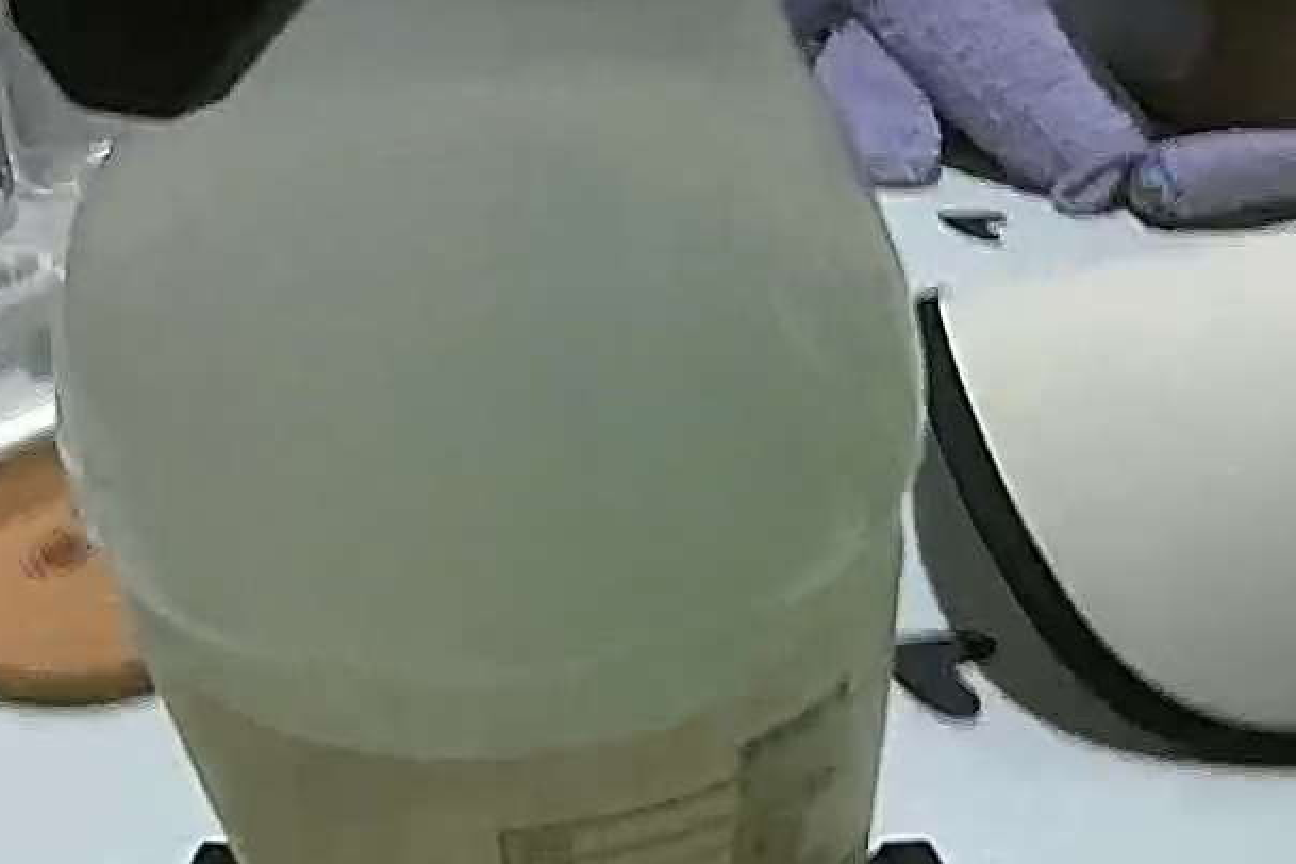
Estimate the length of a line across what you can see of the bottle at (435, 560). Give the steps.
Actual span: about 5.1 cm
Opposite edges: (140, 641), (916, 430)
Apparent span = sqrt((916 - 140)^2 + (641 - 430)^2) = 804 px
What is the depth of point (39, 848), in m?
0.211
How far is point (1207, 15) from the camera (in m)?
0.411
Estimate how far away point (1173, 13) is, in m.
0.413
